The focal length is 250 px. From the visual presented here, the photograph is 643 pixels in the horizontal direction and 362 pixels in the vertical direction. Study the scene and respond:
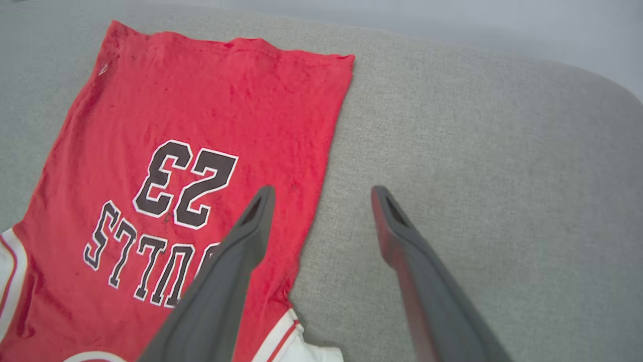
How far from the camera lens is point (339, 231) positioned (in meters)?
0.232

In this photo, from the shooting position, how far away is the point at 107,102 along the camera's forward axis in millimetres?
288

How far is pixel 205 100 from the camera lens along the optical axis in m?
0.279

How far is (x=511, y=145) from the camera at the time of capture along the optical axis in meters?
0.247

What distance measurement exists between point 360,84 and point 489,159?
0.157 metres

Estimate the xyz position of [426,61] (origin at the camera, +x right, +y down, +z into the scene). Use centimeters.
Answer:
(12.7, -14.1, 28.8)

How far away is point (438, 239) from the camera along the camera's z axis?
225 millimetres

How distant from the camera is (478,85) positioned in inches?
10.71

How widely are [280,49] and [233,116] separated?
0.107m

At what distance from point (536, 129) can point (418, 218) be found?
0.166 metres

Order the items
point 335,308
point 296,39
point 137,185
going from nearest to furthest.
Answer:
1. point 335,308
2. point 137,185
3. point 296,39

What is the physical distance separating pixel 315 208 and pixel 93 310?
24.4 cm

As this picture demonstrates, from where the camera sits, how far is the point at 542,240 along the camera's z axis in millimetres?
221

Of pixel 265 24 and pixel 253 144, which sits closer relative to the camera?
pixel 253 144

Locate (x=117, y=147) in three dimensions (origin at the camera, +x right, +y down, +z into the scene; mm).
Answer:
(-228, -36, 269)

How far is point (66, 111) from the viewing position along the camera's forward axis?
11.43 inches

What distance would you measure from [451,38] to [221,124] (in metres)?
0.452

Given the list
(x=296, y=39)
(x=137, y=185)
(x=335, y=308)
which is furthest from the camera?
(x=296, y=39)

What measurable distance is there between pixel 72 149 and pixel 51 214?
0.077 metres

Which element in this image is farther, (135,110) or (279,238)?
(135,110)

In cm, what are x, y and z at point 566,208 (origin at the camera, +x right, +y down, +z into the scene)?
(24.1, 2.9, 22.8)

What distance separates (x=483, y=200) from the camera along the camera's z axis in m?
0.233

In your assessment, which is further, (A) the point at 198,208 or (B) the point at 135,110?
(B) the point at 135,110
